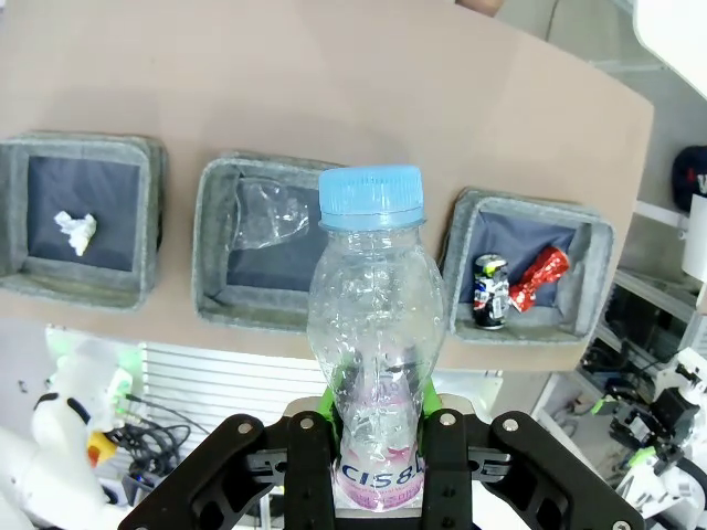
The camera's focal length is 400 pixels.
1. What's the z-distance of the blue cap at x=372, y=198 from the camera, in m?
0.102 meters.
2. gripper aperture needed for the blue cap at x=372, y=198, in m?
0.016 meters.
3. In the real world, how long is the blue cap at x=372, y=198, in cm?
2.9 centimeters.
